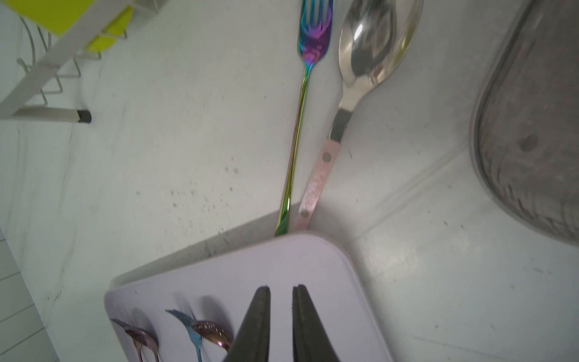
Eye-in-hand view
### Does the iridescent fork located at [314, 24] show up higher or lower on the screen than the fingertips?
higher

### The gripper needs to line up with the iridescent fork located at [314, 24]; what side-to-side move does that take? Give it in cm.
right by 2.1

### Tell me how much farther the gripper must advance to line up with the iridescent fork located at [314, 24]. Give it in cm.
11.4

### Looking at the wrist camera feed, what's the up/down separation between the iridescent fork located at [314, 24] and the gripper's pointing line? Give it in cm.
up by 11.7

